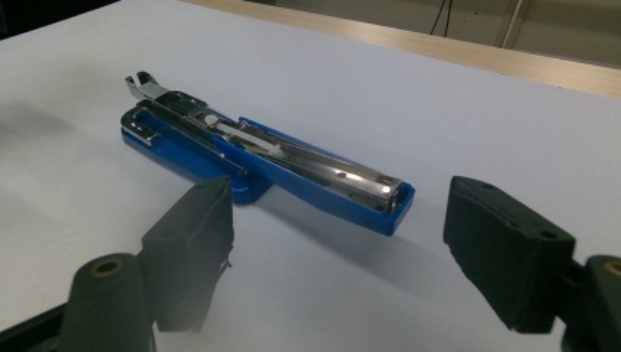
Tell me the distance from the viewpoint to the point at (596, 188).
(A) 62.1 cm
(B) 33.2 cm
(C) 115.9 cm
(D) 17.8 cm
(D) 17.8 cm
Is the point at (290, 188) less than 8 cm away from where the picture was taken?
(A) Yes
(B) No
(B) No
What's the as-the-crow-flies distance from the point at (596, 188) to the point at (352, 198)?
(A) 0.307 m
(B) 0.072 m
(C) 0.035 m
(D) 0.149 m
(D) 0.149 m
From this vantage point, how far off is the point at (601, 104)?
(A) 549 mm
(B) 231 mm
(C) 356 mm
(B) 231 mm
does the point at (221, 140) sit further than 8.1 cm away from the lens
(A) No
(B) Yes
(B) Yes
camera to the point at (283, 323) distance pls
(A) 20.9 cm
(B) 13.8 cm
(B) 13.8 cm
